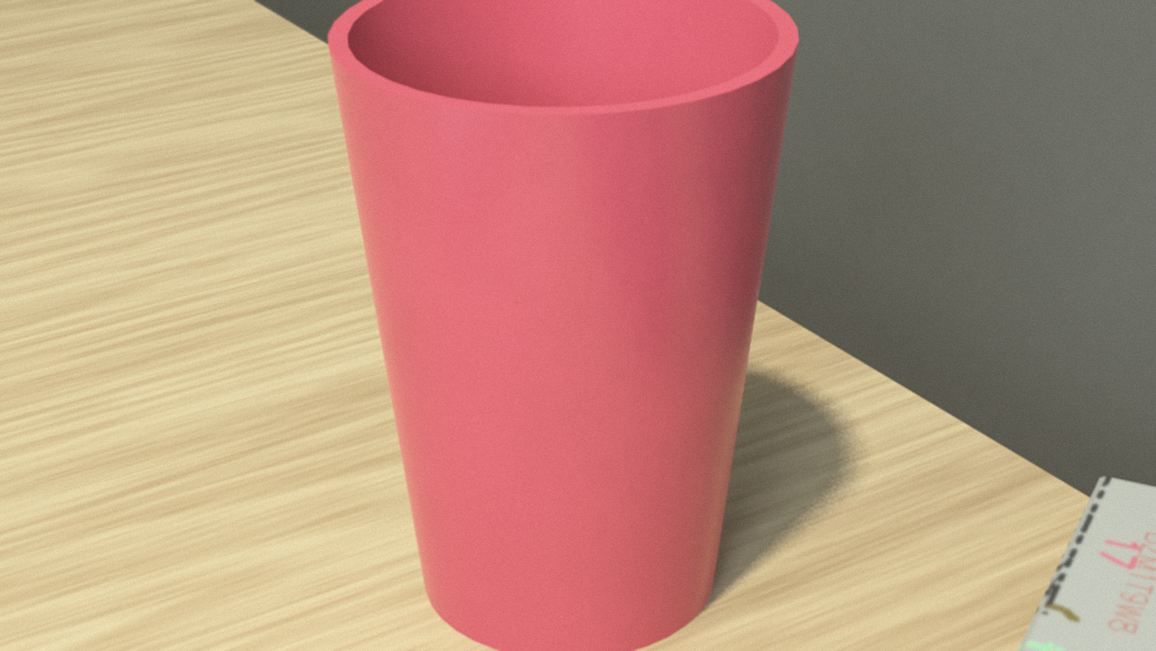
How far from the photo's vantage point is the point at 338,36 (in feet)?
1.071

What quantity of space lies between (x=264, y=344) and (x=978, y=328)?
32.0 cm

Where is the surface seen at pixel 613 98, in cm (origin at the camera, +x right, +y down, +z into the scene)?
(0.6, -4.0, 36.5)

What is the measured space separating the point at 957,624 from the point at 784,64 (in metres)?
0.107

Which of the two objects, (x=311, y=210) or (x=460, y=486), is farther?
(x=311, y=210)

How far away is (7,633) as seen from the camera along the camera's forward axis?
0.358 m

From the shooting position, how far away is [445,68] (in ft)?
1.171

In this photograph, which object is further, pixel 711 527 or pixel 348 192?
pixel 348 192

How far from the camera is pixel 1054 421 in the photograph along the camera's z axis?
2.237ft

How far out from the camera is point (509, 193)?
0.303 m

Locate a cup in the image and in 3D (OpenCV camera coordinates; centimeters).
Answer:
(565, 292), at (-0.2, -0.5, 31.1)

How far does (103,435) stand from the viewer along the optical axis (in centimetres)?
42.0

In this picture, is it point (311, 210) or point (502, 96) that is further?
point (311, 210)

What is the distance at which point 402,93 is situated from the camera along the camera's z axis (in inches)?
11.93

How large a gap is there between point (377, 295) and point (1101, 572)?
5.36 inches

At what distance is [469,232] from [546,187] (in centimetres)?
1.5

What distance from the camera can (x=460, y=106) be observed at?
29.8 cm

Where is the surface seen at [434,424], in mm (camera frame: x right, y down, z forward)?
(-23, 16, 335)
